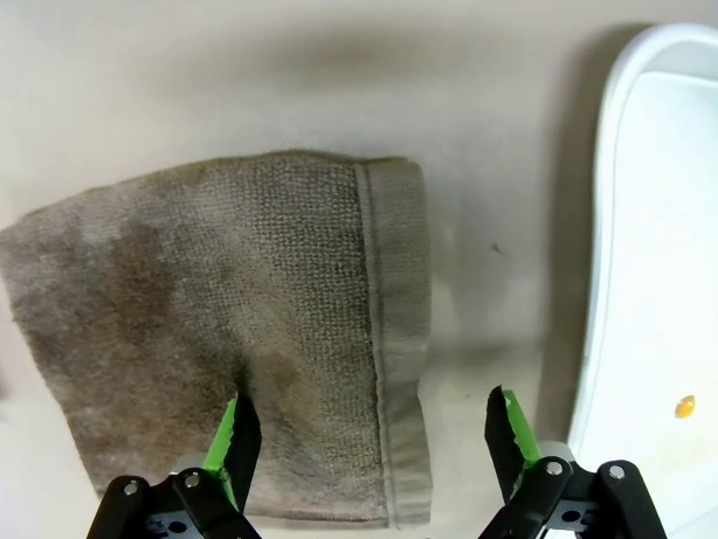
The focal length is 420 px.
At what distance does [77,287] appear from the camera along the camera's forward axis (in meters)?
0.134

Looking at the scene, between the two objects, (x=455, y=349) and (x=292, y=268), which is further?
(x=455, y=349)

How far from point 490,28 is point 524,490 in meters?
0.133

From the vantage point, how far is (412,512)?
160 millimetres

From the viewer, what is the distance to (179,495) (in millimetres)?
88

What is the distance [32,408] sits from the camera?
0.555 ft

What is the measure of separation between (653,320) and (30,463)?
34.4 cm

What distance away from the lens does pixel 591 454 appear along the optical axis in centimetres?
18.1

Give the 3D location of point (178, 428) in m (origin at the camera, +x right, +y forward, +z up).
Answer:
(-0.075, 0.159, -0.066)

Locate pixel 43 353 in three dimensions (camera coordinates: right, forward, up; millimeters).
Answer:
(-131, 141, -35)

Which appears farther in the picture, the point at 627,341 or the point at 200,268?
the point at 627,341

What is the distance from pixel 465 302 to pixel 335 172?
0.068 metres

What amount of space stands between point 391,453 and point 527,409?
0.214ft

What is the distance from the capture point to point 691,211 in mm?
139

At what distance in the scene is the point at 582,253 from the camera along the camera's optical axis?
0.146 m

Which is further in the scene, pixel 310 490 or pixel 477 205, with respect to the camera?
pixel 310 490

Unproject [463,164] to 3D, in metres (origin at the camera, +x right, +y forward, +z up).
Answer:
(0.034, 0.135, 0.035)

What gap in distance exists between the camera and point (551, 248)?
14.5cm

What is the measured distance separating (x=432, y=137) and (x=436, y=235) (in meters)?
0.033

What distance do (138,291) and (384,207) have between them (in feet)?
0.294

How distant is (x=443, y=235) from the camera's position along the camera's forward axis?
0.470ft
